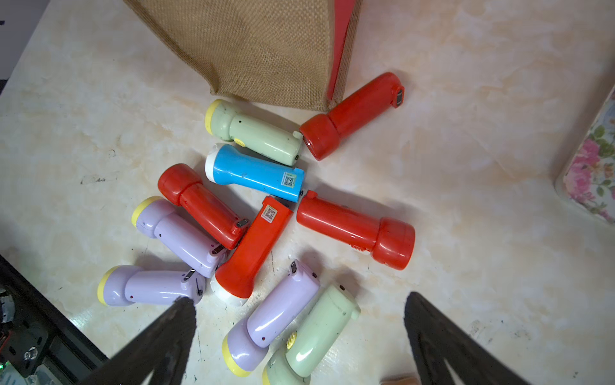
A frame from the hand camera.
if the hand moves 20 centimeters straight ahead, does it still fall short of the blue flashlight at column 231, row 167
True or false? false
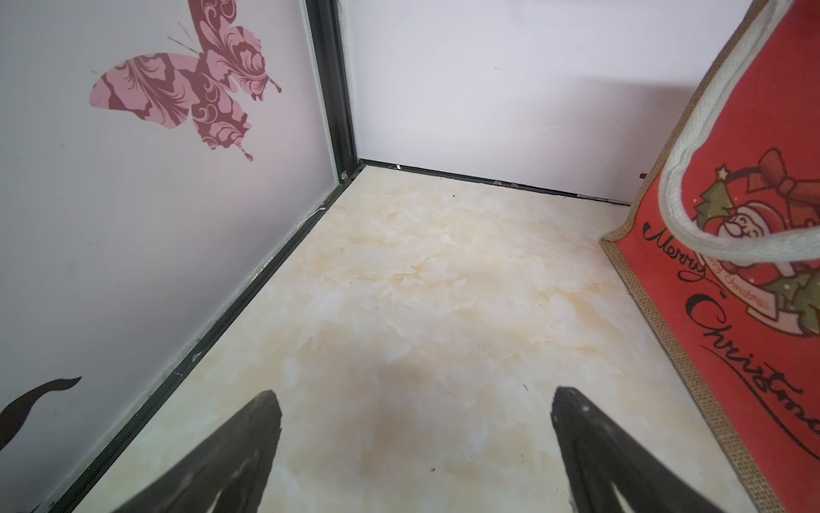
if the hand moves 19 centimeters straight ahead, does it still fall short of the bag at column 727, row 314
True or false? false
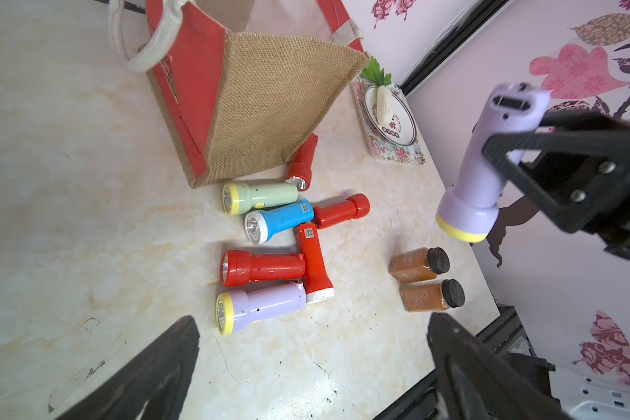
if the hand moves 20 centimeters straight ahead, does it still fall short of the red flashlight at column 355, row 206
True or false? true
